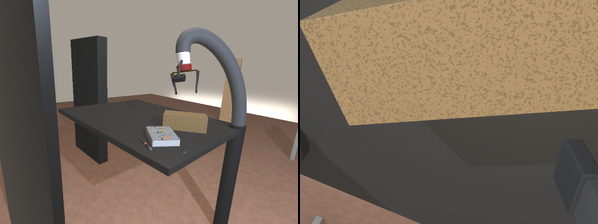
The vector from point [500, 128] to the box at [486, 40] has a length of 166 millimetres.
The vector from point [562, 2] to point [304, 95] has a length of 326 millimetres.
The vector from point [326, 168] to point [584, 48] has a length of 406 millimetres.
